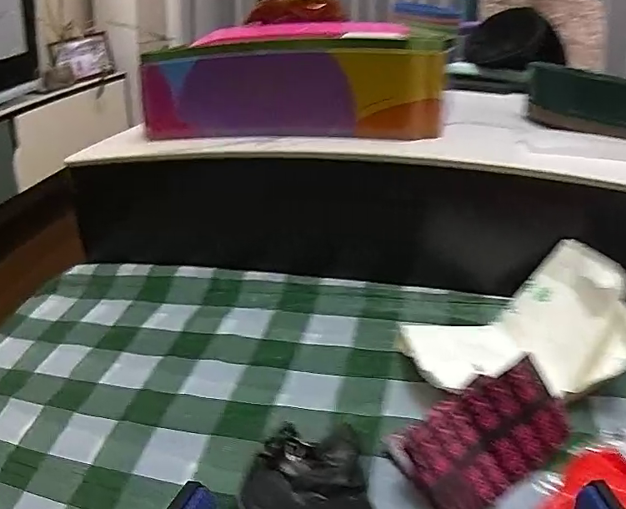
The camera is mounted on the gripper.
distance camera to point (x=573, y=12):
27.8 in
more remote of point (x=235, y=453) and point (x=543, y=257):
point (x=543, y=257)
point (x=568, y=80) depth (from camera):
15.6 in
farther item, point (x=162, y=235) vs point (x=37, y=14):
point (x=37, y=14)
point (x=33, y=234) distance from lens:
56.5 in
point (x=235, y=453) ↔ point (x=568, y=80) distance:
15.6 in
